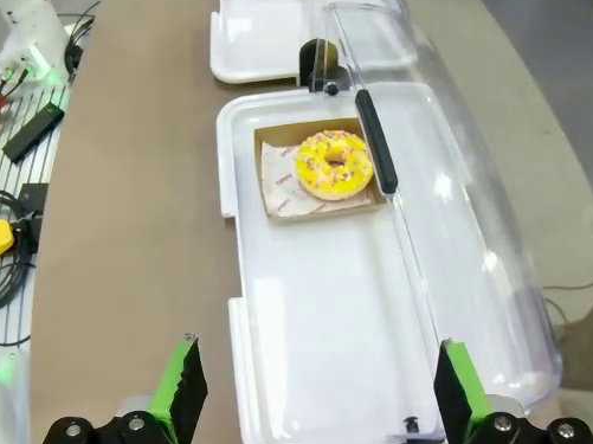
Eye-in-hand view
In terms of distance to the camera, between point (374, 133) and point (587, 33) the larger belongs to point (587, 33).
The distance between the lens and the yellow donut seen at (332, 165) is 0.521 metres.
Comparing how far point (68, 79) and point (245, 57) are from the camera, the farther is point (68, 79).
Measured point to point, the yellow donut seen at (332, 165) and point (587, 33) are 2.668 metres apart.
